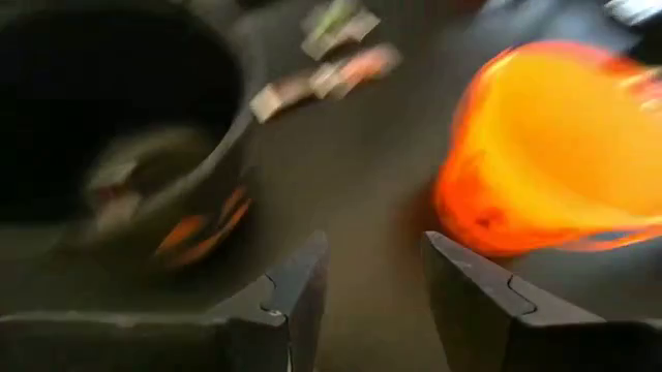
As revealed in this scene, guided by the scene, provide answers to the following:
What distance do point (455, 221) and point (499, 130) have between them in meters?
0.10

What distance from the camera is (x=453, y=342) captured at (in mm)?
80

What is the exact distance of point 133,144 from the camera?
29.2 centimetres

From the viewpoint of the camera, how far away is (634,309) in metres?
0.30

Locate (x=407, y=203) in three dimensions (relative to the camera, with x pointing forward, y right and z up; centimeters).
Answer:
(32.1, 7.0, -1.3)

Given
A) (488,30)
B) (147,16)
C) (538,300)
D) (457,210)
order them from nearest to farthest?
(538,300) → (147,16) → (457,210) → (488,30)

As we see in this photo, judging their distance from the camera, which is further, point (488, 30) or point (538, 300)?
point (488, 30)

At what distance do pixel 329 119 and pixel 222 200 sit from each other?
18.4cm

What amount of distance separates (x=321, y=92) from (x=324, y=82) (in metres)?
0.01

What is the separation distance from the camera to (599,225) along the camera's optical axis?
19.9 cm

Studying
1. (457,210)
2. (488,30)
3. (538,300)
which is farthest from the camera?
(488,30)

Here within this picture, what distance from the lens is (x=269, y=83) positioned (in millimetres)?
367

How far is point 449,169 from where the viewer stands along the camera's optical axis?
0.29m

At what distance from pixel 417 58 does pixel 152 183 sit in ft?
1.07

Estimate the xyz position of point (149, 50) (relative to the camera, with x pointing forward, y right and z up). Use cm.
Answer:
(24.4, -13.6, 10.2)

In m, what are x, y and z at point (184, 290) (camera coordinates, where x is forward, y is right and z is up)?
(0.263, -0.118, -0.080)

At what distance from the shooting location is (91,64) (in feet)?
0.78

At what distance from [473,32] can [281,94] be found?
0.934 ft

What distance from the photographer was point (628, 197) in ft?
0.81

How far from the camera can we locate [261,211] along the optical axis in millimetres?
300

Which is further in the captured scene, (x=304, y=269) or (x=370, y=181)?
(x=370, y=181)

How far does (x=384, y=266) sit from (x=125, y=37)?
264 millimetres

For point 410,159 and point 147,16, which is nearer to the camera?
point 147,16
